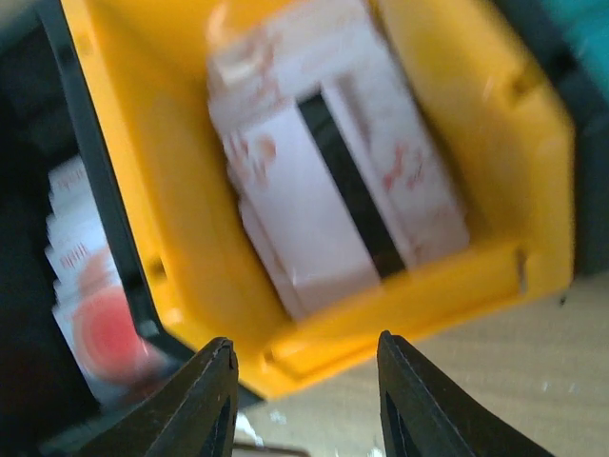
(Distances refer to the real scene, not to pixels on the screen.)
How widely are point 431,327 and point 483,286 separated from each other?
2.3 centimetres

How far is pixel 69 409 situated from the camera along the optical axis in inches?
7.22

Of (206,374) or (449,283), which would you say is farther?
(449,283)

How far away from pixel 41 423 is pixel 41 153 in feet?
0.473

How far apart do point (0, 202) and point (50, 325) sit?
0.239 ft

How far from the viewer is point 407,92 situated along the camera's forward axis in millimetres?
156

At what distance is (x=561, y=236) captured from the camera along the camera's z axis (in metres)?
0.108

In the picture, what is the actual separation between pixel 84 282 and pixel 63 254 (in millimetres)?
23

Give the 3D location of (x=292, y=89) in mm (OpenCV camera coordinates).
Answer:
(-6, -65, 172)

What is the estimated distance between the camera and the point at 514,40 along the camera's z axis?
3.62 inches

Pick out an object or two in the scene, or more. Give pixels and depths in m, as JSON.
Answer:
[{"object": "orange bin", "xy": [123, 191], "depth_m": 0.120}]

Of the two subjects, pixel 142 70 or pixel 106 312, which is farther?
pixel 106 312

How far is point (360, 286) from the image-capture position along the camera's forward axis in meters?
0.161

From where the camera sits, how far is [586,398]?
0.146m

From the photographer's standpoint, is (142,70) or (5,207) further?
(5,207)

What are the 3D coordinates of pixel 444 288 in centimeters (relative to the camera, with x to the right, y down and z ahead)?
(4.7, 2.0, 12.5)

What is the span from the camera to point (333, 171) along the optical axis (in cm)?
16.0

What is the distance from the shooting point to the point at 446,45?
110 mm
